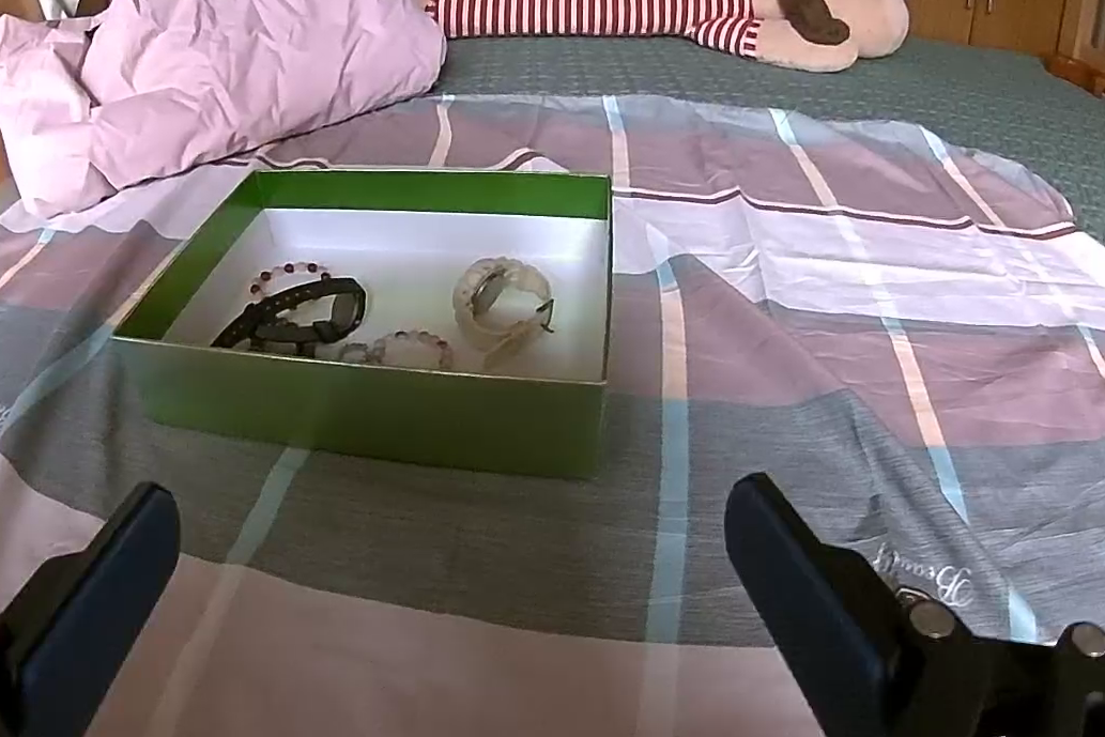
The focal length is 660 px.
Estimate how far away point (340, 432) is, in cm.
34.1
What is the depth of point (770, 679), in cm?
22.6
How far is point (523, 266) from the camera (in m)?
0.430
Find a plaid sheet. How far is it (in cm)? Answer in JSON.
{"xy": [415, 726], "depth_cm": 22.9}
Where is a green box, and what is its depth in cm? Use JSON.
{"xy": [356, 220], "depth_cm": 49.7}
